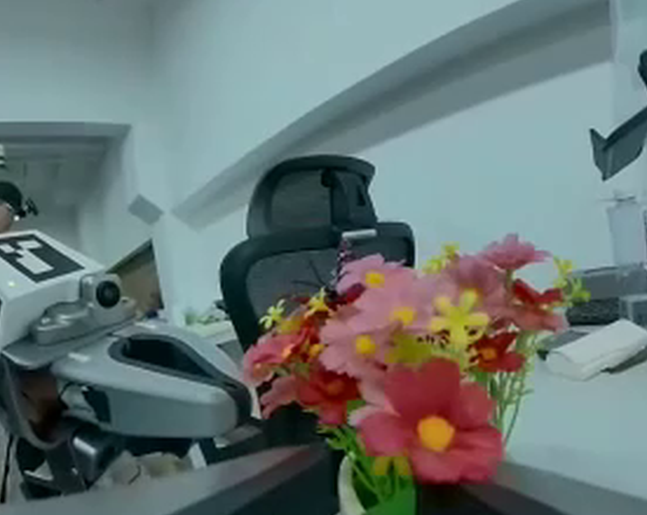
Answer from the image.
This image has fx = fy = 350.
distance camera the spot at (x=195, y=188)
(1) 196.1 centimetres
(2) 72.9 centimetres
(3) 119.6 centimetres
1

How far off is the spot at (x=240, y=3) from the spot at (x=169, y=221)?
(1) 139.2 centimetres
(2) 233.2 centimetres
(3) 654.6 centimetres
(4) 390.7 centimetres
1

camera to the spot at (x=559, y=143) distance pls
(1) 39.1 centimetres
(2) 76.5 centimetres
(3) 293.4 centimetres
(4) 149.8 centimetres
2

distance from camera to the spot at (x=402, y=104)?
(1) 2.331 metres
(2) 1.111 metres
2

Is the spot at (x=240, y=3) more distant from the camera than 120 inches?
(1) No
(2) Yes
1

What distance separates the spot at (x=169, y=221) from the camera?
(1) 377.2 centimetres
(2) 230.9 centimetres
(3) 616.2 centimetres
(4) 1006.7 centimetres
2

